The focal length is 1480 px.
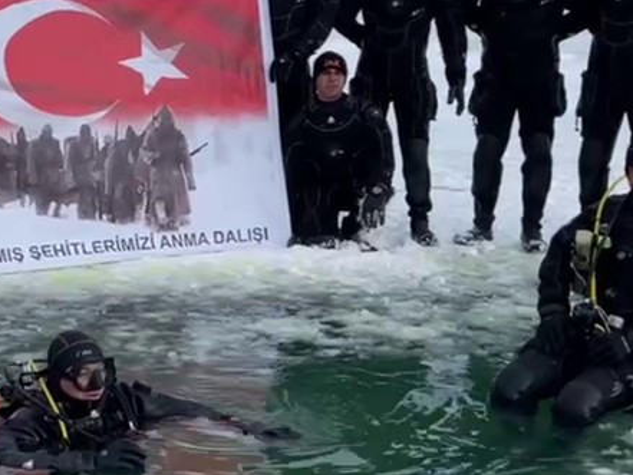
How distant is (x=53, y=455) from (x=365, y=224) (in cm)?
438

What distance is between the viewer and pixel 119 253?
8.86 m

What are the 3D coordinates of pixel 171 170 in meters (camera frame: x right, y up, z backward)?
(-0.90, 0.42, -9.17)

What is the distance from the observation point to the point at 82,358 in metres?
5.52

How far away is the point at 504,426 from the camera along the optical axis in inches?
248

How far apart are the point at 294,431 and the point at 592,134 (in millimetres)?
4044

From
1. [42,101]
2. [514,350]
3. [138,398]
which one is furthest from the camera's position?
[42,101]

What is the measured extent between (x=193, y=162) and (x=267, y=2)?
117cm

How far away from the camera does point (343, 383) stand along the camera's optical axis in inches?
269

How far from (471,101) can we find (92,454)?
5.00m

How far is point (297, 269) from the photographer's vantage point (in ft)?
29.5

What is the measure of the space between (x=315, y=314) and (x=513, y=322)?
3.37ft

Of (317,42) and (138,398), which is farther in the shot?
(317,42)

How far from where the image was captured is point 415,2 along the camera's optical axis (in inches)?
369

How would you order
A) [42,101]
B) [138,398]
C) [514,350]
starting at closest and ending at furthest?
[138,398] → [514,350] → [42,101]

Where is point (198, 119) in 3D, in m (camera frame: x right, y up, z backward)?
(-0.74, 0.74, -9.28)

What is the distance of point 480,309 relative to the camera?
824 centimetres

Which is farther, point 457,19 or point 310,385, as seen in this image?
point 457,19

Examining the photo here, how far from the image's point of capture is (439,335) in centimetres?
769

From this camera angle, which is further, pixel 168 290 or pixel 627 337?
pixel 168 290

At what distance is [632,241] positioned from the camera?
6598mm

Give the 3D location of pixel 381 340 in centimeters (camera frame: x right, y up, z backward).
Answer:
(31, -51, -755)

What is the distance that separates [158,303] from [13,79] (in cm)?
171
